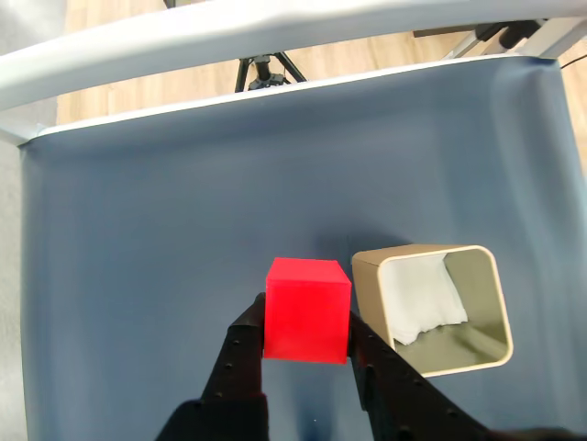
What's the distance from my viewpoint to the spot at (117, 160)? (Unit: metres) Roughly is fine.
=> 0.24
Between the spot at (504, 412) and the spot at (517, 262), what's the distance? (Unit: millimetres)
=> 149
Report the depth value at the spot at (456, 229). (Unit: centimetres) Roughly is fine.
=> 24
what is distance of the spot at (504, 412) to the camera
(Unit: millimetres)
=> 217
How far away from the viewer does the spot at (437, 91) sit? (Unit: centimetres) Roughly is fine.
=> 24
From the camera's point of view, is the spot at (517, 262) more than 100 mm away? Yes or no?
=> yes
